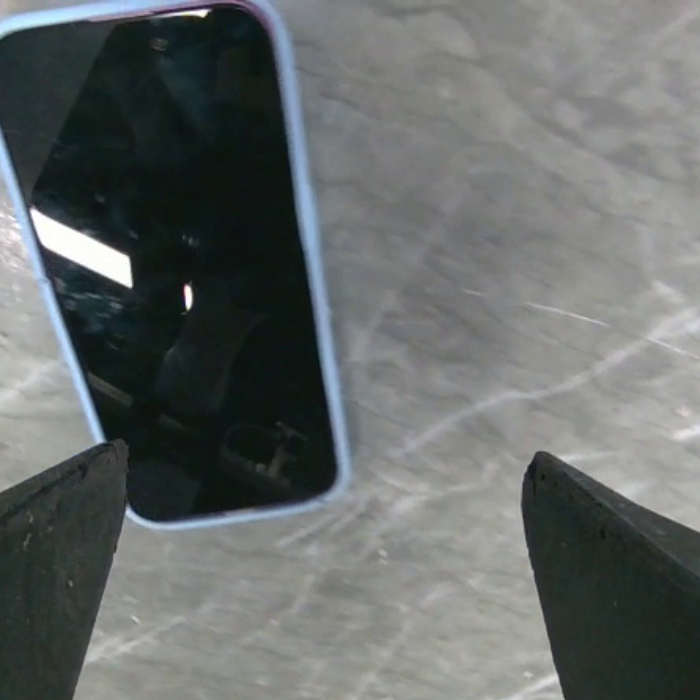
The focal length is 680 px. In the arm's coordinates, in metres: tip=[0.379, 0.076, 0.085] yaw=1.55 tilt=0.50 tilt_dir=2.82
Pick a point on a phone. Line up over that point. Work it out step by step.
Phone: at (137, 93)
Where the gripper would land: (299, 355)
Gap right in the image: about -0.039 m
Gap up in the image: about 0.073 m
Image right, in the arm's axes = (cos(yaw), sin(yaw)) = (cos(1.55), sin(1.55)) = (0.021, 1.000)
Image up, in the arm's axes = (-sin(yaw), cos(yaw)) = (-1.000, 0.021)
Move = gap right * image right + gap up * image up = -0.039 * (0.021, 1.000) + 0.073 * (-1.000, 0.021) = (-0.074, -0.037) m
Goal = tip + move = (0.379, 0.076) + (-0.074, -0.037) = (0.305, 0.039) m
Distance to move = sqrt((-0.074)^2 + (-0.037)^2) = 0.083 m
Lined up before the move (within 0.02 m)? 0.083 >= 0.02, so no
